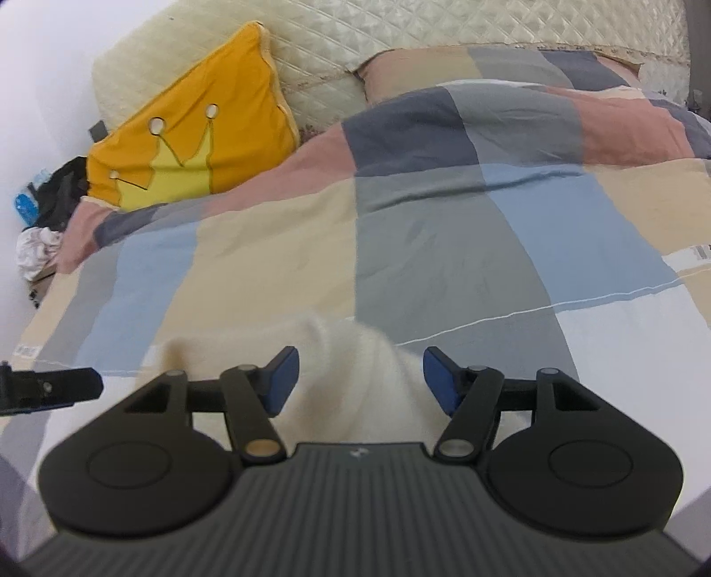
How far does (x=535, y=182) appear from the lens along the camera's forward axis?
364mm

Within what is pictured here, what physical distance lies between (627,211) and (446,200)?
0.231 metres

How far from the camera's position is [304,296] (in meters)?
0.307

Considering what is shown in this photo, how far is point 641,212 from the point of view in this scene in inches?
11.29

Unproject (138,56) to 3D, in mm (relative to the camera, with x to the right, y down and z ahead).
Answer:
(-603, -590, 584)

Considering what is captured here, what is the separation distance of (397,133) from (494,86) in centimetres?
16.4

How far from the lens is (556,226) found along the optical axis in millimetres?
301

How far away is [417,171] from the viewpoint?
0.406 meters

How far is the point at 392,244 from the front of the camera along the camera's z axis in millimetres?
330

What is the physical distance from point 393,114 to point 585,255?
0.318 m

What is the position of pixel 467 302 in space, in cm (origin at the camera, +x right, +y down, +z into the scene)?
(8.5, 2.2, 25.5)

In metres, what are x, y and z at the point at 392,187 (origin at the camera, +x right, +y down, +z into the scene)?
(0.038, -0.108, 0.396)

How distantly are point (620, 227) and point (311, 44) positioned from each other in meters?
0.682

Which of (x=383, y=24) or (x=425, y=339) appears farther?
(x=383, y=24)

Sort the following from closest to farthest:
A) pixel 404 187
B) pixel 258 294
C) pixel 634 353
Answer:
1. pixel 634 353
2. pixel 258 294
3. pixel 404 187

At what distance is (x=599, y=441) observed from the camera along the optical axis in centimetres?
4.7

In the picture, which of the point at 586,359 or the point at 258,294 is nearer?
the point at 586,359

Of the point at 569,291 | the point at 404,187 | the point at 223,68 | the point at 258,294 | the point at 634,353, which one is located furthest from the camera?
the point at 223,68

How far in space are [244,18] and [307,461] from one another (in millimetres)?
836

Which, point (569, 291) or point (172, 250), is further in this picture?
point (172, 250)

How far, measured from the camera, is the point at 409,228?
0.344 m

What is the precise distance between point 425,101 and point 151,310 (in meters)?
0.465

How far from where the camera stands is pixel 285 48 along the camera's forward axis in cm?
59.9
